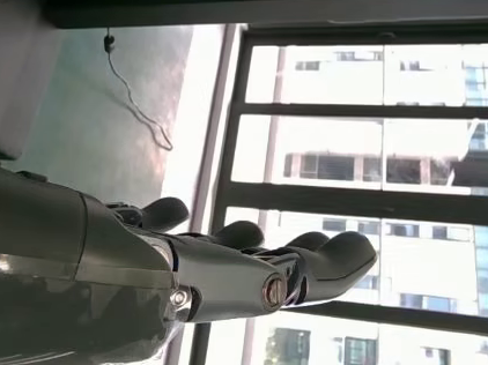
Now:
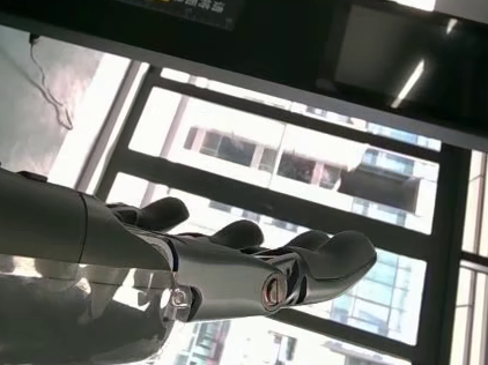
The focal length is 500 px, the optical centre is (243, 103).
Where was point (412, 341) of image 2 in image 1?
out of view
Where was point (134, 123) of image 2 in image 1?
[229, 155]
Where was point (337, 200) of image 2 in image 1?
[455, 191]
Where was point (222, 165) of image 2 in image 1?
[327, 182]
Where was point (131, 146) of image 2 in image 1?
[233, 177]
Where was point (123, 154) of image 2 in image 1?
[226, 189]
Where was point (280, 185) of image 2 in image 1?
[391, 187]
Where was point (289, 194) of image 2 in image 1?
[404, 191]
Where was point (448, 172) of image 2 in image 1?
out of view
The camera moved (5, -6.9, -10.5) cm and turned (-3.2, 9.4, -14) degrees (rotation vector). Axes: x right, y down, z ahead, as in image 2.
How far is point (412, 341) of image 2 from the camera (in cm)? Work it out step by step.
Same point in image 1: out of view, so can't triangulate
Estimated depth ≈ 297.0 cm
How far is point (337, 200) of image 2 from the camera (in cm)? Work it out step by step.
Same point in image 1: (455, 191)
Lens distortion: small
Corrected for the turn = (455, 191) rotated by (3.2, -9.4, 14) degrees = (341, 195)
Disparity in y = 195 - 200 = -5 px, too small to triangulate
Estimated depth ≈ 338.3 cm
